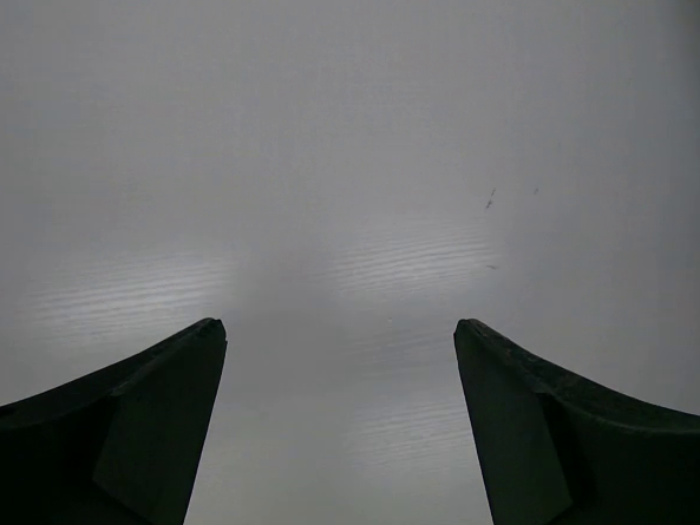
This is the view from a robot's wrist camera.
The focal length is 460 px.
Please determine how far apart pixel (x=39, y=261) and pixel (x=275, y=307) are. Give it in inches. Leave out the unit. 6.1
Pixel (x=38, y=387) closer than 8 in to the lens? No
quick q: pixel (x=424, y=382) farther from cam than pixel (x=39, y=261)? Yes
